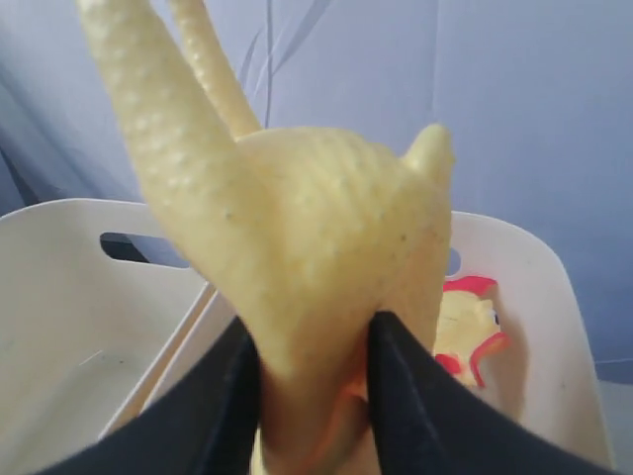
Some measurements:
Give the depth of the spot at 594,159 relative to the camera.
38.9 cm.

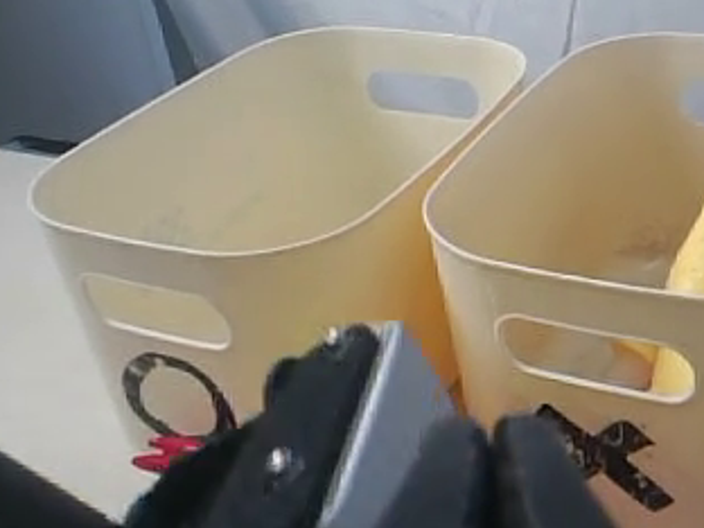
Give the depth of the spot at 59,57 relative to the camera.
118.1 cm.

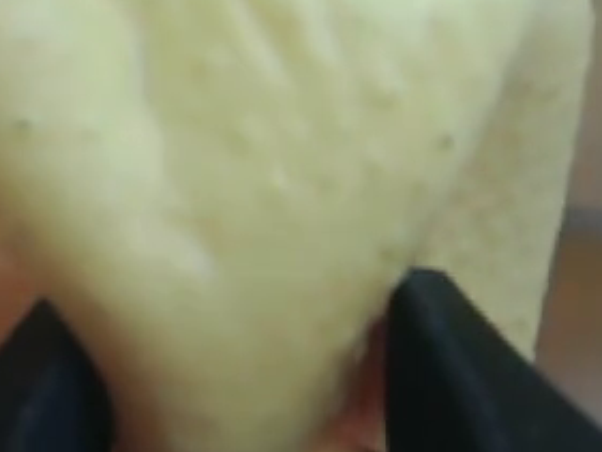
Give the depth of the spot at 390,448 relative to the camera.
11.7 cm.

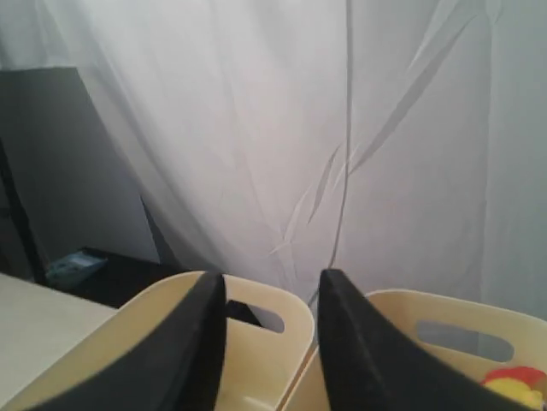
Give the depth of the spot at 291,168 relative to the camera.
50.9 cm.

